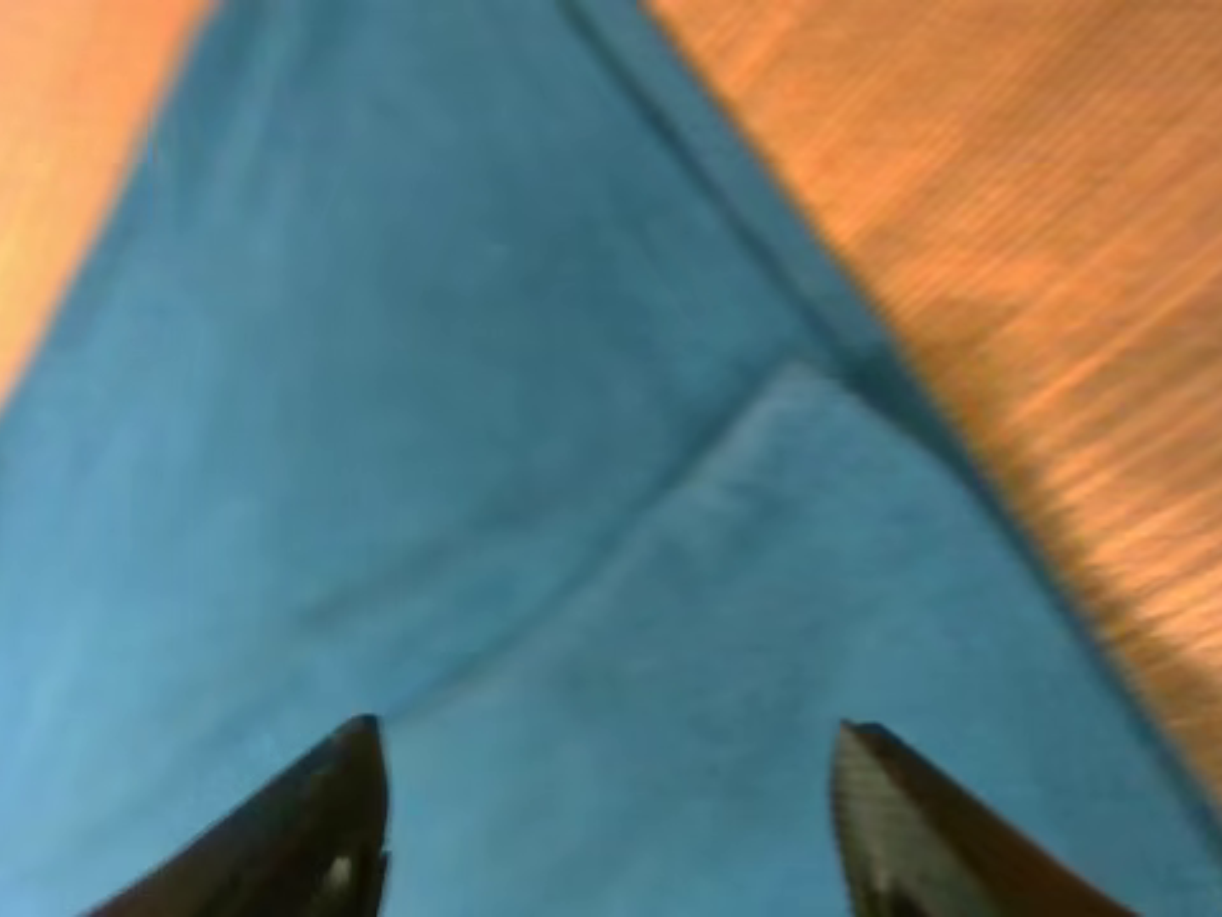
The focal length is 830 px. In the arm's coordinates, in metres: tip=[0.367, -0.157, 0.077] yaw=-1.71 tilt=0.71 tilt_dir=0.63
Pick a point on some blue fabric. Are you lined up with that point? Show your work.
Blue fabric: pixel (436, 462)
Where the gripper would land if lowered vertically: (851, 647)
Error right in the picture ≈ -0.120 m
Error up in the picture ≈ 0.042 m
Picture right, in the arm's axes = (cos(yaw), sin(yaw)) = (cos(-1.71), sin(-1.71)) = (-0.139, -0.990)
Picture up, in the arm's axes = (-sin(yaw), cos(yaw)) = (0.990, -0.139)
Move = error right × picture right + error up × picture up = -0.120 × (-0.139, -0.990) + 0.042 × (0.990, -0.139) = (0.058, 0.113) m
New position = tip + move = (0.367, -0.157) + (0.058, 0.113) = (0.425, -0.044) m
Length of the move = √(0.058² + 0.113²) = 0.127 m
Lined up (within 0.02 m)? 0.127 ≥ 0.02, so no
